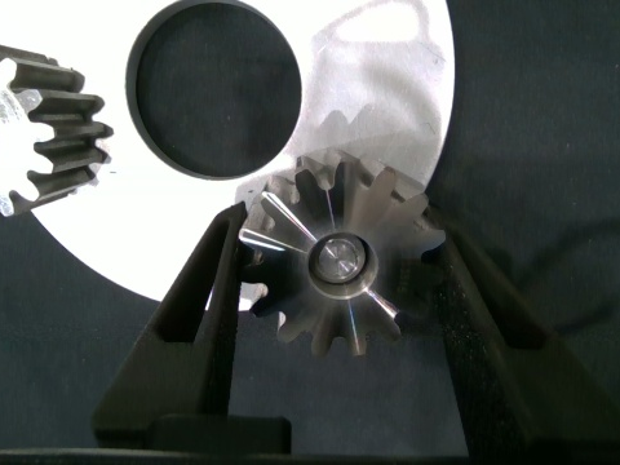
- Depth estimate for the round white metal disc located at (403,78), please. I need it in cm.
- The camera sees the round white metal disc located at (403,78) at a depth of 12.0cm.
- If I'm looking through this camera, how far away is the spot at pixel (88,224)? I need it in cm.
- The distance from the camera to the spot at pixel (88,224) is 12.8cm.
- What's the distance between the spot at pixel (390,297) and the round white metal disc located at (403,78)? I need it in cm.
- The 3D distance between the spot at pixel (390,297) and the round white metal disc located at (403,78) comes to 6.3cm.
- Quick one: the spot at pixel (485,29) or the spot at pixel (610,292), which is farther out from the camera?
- Of the spot at pixel (610,292) and the spot at pixel (485,29), the more remote from the camera is the spot at pixel (610,292).
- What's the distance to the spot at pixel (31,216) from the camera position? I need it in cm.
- The distance from the camera to the spot at pixel (31,216) is 13.9cm.
